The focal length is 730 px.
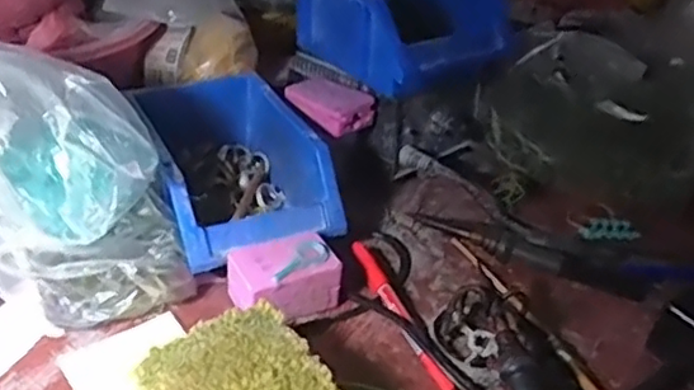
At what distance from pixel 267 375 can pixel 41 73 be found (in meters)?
0.229

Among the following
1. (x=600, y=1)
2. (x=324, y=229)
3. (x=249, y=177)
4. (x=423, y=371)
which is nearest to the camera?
(x=423, y=371)

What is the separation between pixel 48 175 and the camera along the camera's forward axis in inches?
17.06

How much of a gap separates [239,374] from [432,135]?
13.17 inches

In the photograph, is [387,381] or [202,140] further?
[202,140]

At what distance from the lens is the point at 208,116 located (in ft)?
2.066

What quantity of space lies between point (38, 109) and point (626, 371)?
1.331 feet

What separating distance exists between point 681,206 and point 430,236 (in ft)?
0.716

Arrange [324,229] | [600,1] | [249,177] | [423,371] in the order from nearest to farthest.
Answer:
[423,371]
[324,229]
[249,177]
[600,1]

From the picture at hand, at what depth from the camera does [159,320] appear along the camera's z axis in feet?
1.562

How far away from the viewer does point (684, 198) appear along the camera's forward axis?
61.8cm

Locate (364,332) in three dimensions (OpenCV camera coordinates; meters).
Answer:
(0.012, 0.093, 0.494)

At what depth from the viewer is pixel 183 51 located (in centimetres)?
65.1

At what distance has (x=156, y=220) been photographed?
0.493 m

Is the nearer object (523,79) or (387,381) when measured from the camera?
(387,381)

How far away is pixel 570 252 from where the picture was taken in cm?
58.5

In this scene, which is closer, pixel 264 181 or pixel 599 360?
pixel 599 360

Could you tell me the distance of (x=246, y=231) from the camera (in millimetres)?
513

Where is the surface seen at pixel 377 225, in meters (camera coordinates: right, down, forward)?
(0.026, 0.026, 0.628)

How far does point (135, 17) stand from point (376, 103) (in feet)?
0.733

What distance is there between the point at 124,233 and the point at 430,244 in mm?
238

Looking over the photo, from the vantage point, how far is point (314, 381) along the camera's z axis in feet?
1.220

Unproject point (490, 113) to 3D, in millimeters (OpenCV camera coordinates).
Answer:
(127, -72, 657)
